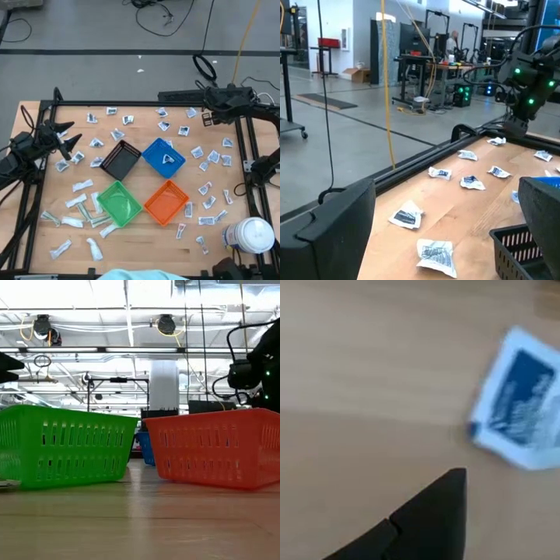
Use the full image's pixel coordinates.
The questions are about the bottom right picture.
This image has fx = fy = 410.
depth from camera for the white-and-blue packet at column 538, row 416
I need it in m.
I'd estimate 0.152 m.

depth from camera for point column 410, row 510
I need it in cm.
Point column 410, row 510 sits about 7.8 cm away.

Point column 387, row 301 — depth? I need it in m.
Around 0.145 m.

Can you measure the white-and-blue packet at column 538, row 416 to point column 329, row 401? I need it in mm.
Roughly 76 mm.

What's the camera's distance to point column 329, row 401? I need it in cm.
The depth is 14.1 cm.

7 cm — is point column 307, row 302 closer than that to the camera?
no

